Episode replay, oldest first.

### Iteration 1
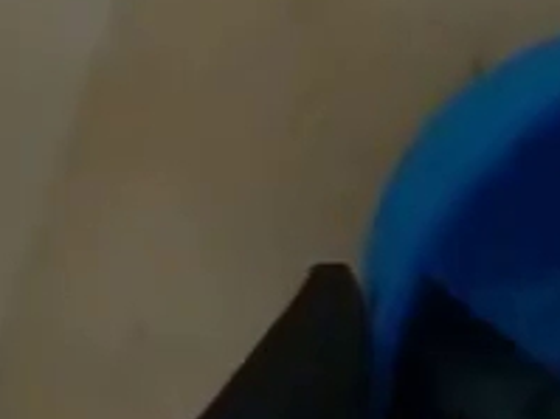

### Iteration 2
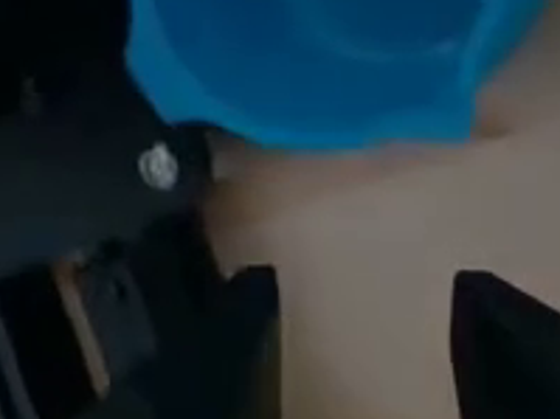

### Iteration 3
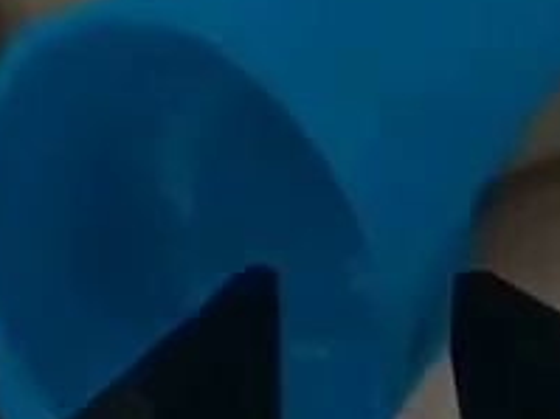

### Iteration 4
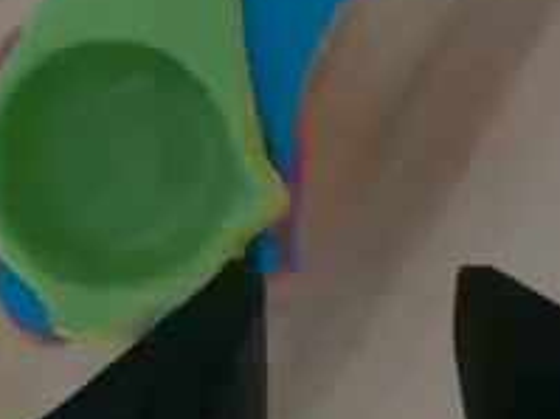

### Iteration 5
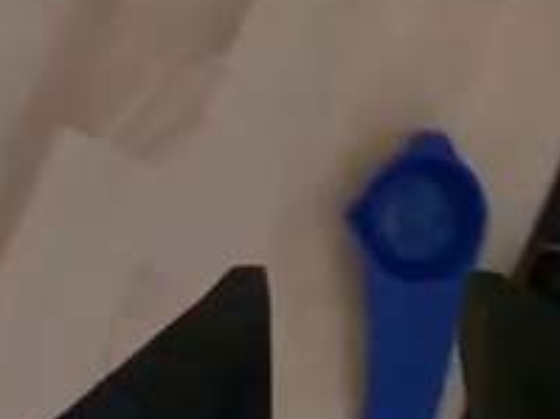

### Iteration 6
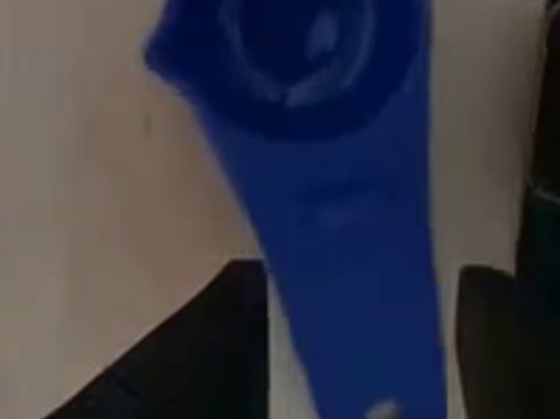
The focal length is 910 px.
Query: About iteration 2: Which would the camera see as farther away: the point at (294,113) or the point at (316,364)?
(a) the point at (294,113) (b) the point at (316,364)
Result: b
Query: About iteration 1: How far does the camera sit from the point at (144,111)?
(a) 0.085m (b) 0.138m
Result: b
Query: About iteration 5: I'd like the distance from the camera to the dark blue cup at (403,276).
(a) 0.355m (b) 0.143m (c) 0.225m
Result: a
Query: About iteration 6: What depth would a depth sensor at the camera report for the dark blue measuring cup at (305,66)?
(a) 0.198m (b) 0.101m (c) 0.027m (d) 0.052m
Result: a
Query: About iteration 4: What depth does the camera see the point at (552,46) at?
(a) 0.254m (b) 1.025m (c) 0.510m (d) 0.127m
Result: a
